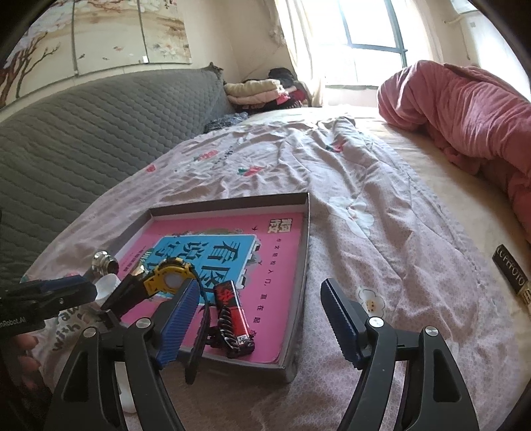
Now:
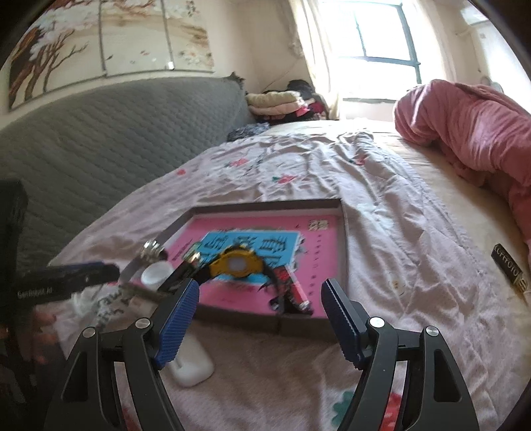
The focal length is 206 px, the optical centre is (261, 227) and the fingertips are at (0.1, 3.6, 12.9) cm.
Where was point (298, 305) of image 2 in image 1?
[235, 339]
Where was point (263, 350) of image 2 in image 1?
[196, 386]
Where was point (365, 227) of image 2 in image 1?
[336, 227]
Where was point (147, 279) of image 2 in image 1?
[98, 294]
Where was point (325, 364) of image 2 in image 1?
[266, 411]
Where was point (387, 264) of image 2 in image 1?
[361, 278]
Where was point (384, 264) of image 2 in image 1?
[358, 278]
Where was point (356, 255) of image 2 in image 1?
[322, 265]
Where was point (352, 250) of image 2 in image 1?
[317, 258]
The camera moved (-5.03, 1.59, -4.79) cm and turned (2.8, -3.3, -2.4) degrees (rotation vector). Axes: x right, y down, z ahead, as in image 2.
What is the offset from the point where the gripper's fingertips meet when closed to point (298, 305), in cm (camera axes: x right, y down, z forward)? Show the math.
Same point in image 1: (235, 339)
Lens distortion: too large to triangulate
Estimated depth ≈ 17.9 cm
Right of the camera ≈ 3.4 cm
Down from the camera ≈ 7.2 cm
Offset = (right, down, depth) − fingertips = (3.4, 7.2, 17.9) − (0.1, 3.6, 12.9) = (3.3, 3.6, 5.0) cm
Would the fingertips close on that exact spot? no
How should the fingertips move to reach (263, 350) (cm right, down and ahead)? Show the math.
Same point in image 1: (196, 386)
Lens distortion: too large to triangulate
Estimated depth ≈ 17.0 cm
Right of the camera ≈ 0.1 cm
Down from the camera ≈ 11.7 cm
Offset = (right, down, depth) − fingertips = (0.1, 11.7, 17.0) − (0.1, 3.6, 12.9) = (0.0, 8.1, 4.1) cm
Would the fingertips close on that exact spot? no
